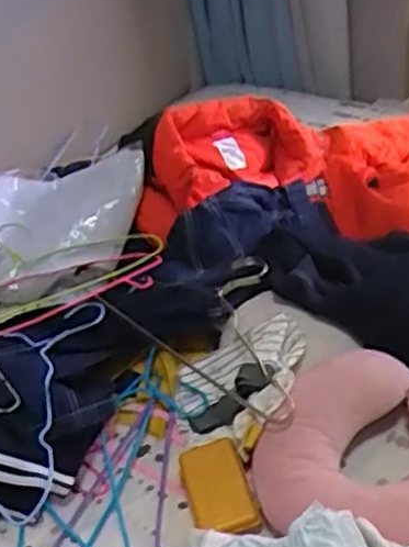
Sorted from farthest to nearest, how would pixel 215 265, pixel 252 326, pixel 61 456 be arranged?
pixel 215 265
pixel 252 326
pixel 61 456

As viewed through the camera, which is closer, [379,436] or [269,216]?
[379,436]

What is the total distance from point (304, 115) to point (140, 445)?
1.03 meters

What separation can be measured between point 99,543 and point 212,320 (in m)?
0.35

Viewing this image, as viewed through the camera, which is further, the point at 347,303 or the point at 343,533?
the point at 347,303

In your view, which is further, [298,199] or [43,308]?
[298,199]

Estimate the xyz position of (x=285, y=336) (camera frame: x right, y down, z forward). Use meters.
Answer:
(0.104, 0.081, 0.992)

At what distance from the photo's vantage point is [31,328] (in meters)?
1.04

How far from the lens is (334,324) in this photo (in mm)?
1023

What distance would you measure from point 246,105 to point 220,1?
2.572 ft

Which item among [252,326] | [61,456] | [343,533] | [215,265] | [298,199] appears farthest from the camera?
[298,199]

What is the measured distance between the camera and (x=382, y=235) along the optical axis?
4.109 feet

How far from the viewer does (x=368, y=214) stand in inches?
49.49

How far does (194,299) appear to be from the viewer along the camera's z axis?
110.8 centimetres

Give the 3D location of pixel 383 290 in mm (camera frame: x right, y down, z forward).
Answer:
(228, 22, 999)

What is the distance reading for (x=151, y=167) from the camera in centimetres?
121.5

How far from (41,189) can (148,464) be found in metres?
0.56

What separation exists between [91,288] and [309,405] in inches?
14.32

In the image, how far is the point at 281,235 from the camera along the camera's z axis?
4.039 ft

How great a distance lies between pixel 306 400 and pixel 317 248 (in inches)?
9.80

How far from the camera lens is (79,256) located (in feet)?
3.77

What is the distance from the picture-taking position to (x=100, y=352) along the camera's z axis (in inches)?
41.65

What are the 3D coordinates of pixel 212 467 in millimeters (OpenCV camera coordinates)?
(10, 237, 937)
